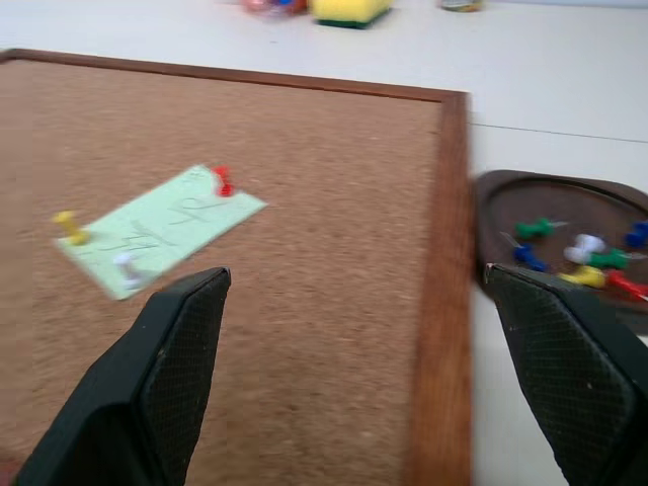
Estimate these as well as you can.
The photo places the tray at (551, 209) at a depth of 18.5 cm.
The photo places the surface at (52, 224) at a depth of 17.4 cm.
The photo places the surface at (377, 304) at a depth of 14.0 cm.
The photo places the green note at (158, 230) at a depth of 17.0 cm.
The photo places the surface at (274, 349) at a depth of 12.7 cm.
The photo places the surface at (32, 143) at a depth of 22.8 cm.
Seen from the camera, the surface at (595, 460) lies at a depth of 6.3 cm.
